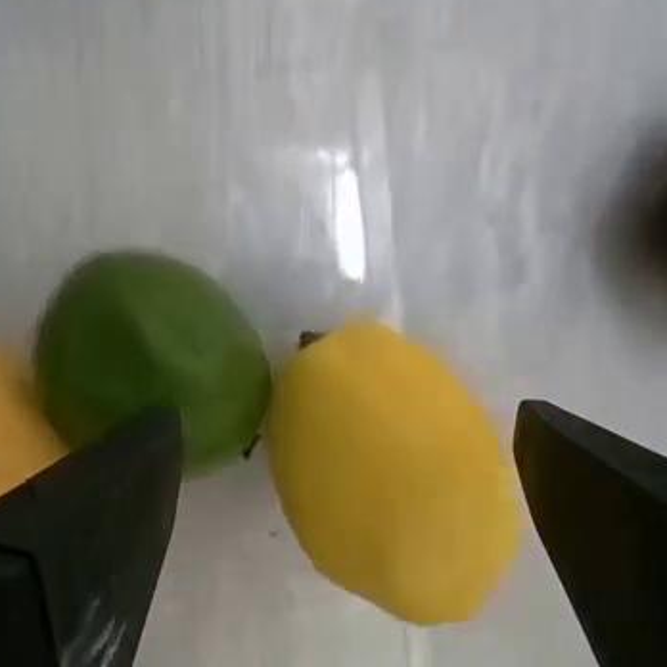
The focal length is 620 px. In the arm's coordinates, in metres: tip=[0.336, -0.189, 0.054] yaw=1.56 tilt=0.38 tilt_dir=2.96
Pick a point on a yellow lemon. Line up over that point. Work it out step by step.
Yellow lemon: pixel (395, 466)
Where the gripper would land: (329, 413)
Error right in the image ~ 0.013 m
Error up in the image ~ -0.010 m
Image right, in the arm's axes = (cos(yaw), sin(yaw)) = (cos(1.56), sin(1.56)) = (0.011, 1.000)
Image up, in the arm's axes = (-sin(yaw), cos(yaw)) = (-1.000, 0.011)
Move = error right * image right + error up * image up = 0.013 * (0.011, 1.000) + (-0.010) * (-1.000, 0.011) = (0.010, 0.013) m
New position = tip + move = (0.336, -0.189) + (0.010, 0.013) = (0.346, -0.176) m
Distance to move = sqrt(0.010**2 + 0.013**2) = 0.016 m
Lined up already (within 0.02 m)? 0.016 < 0.02, so yes
